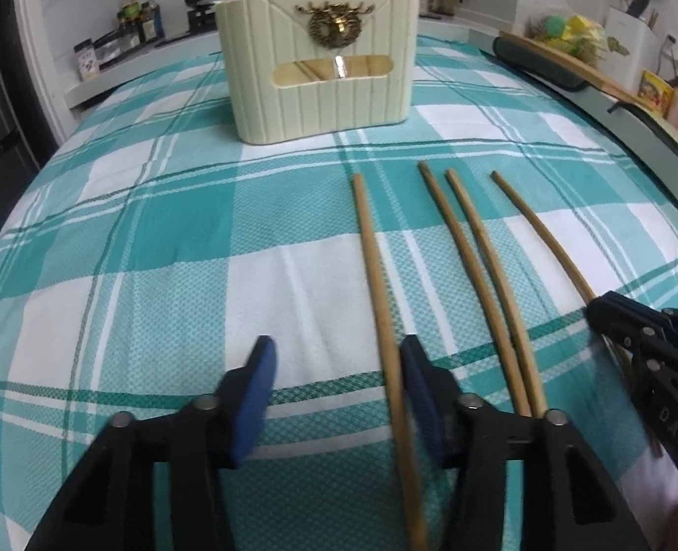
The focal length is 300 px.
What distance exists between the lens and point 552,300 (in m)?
0.132

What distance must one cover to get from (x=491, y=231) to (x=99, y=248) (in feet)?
0.829

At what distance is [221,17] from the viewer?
0.448ft

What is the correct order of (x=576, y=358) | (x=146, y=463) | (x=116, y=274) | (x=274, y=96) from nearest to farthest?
(x=146, y=463)
(x=576, y=358)
(x=116, y=274)
(x=274, y=96)

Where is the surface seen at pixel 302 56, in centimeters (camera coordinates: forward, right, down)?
(17.0, -2.5, -15.2)

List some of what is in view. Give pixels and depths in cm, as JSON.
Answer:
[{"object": "brass stag emblem", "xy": [335, 26], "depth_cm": 15.4}, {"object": "teal-and-white checked cloth", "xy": [152, 256], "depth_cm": 15.4}, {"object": "cream holder", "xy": [320, 67], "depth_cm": 18.2}]

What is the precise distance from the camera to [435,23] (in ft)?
1.608

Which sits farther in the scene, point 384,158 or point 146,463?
point 384,158

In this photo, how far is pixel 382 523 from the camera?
0.079 m

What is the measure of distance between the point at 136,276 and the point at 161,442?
0.114m

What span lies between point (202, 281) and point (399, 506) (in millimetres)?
134

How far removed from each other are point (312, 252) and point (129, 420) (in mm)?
113

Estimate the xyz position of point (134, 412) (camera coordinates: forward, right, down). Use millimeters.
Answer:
(101, -89, 61)

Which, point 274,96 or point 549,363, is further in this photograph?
point 274,96

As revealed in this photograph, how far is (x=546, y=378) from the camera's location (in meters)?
0.108

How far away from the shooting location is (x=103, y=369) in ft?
0.366

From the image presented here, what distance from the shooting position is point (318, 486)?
8.9cm

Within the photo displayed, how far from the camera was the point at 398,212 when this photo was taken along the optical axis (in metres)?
0.170
